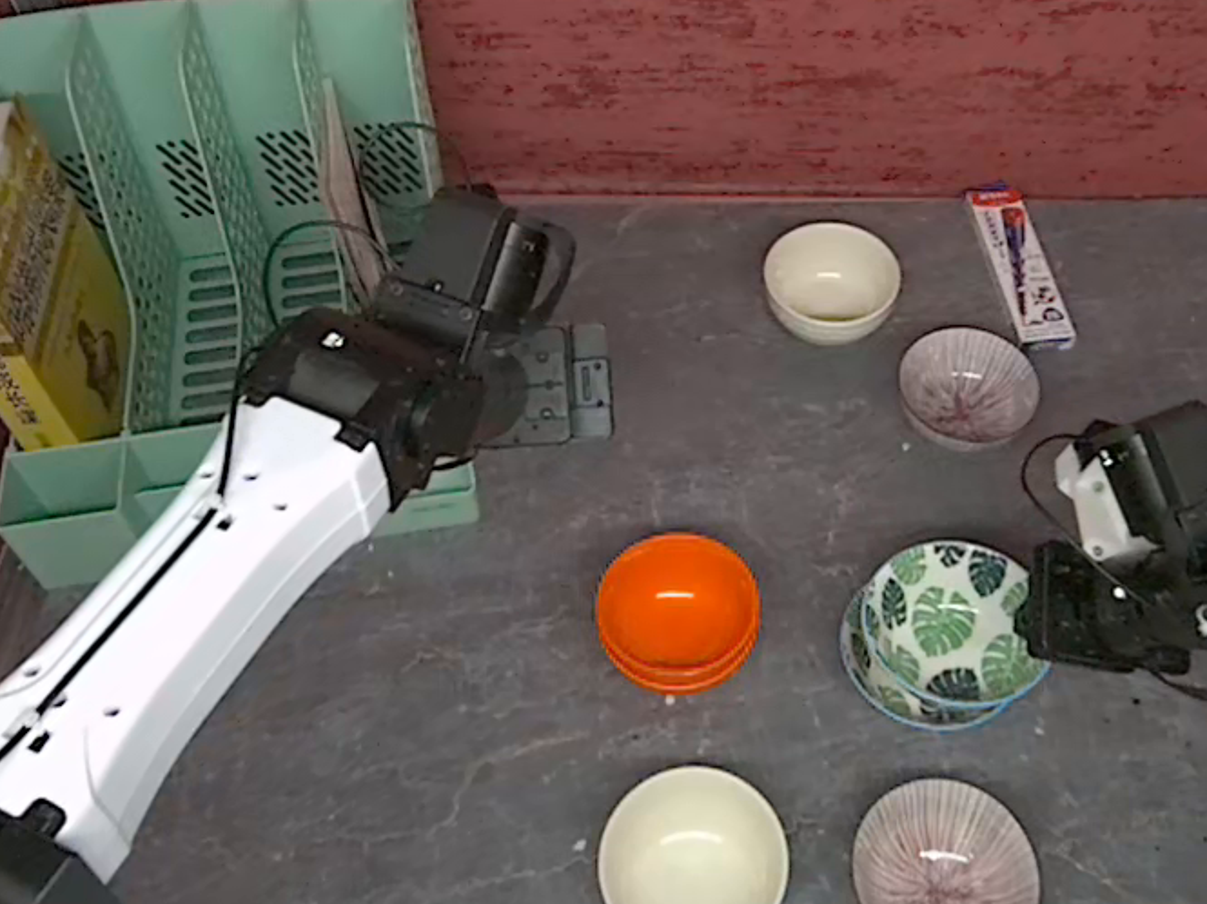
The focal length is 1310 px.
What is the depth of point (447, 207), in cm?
60.9
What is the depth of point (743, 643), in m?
0.88
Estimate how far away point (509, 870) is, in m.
0.85
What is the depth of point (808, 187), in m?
1.26
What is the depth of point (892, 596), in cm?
87.2
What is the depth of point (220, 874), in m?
0.85
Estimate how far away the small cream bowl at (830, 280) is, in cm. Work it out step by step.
Physical span: about 12.1 cm
Endpoints: (759, 280), (901, 280)
Span in pixels = 901 - 759 = 142 px
Distance from the camera = focal length * physical span / span in pixels = 1310 * 12.1 / 142 = 111.6 cm
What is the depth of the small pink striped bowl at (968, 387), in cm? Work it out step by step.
Physical span: about 11.6 cm
Endpoints: (895, 387), (1040, 387)
Span in pixels = 1040 - 895 = 145 px
Distance from the camera = focal length * physical span / span in pixels = 1310 * 11.6 / 145 = 104.8 cm
